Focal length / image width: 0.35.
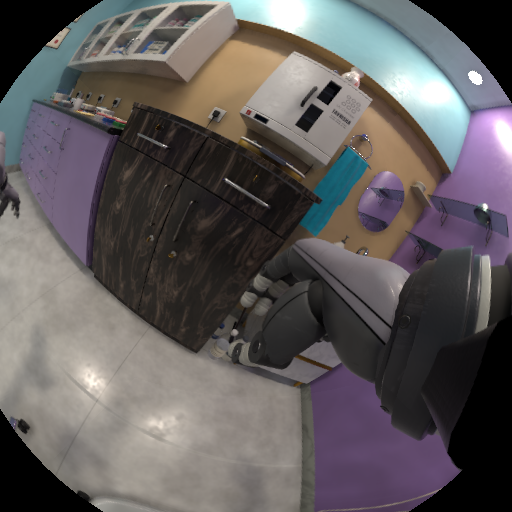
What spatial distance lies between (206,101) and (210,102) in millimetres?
30

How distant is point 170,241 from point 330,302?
659 mm

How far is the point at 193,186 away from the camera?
0.533m

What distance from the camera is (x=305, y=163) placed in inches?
34.53

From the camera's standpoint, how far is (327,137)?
631 mm

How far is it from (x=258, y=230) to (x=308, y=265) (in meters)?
0.485

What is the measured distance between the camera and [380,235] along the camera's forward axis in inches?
38.13

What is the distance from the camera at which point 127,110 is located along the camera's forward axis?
782 millimetres

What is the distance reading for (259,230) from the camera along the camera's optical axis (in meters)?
0.568

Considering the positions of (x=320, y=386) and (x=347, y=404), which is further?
(x=320, y=386)

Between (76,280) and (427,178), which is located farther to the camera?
(427,178)

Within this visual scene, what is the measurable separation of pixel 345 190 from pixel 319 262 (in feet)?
3.136

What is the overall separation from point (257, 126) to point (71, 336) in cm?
136.3

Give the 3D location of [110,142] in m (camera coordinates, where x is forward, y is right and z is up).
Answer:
(0.462, -0.603, 0.471)

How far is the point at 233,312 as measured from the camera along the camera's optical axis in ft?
4.282

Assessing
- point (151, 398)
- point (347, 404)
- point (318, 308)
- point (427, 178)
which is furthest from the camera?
point (427, 178)

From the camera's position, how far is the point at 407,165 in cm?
76.5

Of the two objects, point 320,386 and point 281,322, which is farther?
point 320,386

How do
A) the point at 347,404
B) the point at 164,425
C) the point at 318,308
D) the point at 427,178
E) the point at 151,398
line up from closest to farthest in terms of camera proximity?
the point at 318,308
the point at 164,425
the point at 151,398
the point at 347,404
the point at 427,178

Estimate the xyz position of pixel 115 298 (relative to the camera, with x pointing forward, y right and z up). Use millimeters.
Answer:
(811, -828, -250)

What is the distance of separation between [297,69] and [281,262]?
0.972 m

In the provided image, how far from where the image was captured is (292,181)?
49.0cm

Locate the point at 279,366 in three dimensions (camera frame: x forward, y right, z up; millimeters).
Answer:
(89, 14, -64)
